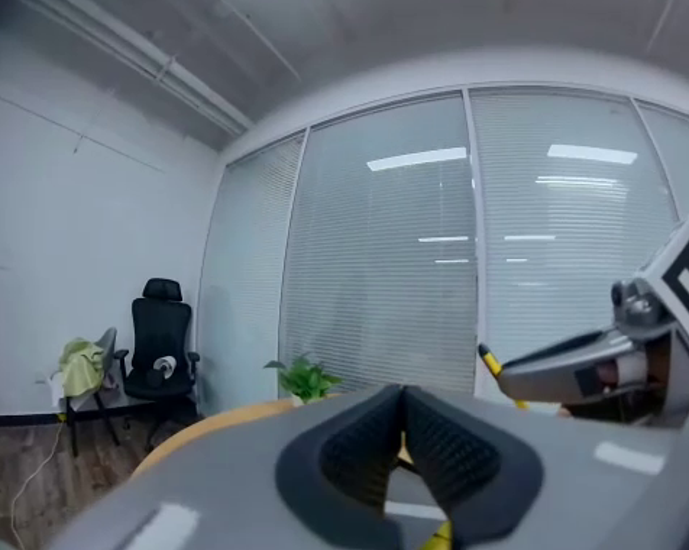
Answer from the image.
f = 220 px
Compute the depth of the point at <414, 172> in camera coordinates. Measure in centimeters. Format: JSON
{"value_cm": 101.8}
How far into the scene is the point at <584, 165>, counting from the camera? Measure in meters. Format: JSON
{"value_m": 0.579}
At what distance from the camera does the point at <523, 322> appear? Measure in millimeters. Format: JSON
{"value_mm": 682}
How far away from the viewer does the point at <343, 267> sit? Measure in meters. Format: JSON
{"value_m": 1.139}
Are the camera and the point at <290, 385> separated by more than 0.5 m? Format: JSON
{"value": true}
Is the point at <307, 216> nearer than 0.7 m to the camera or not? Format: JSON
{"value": false}
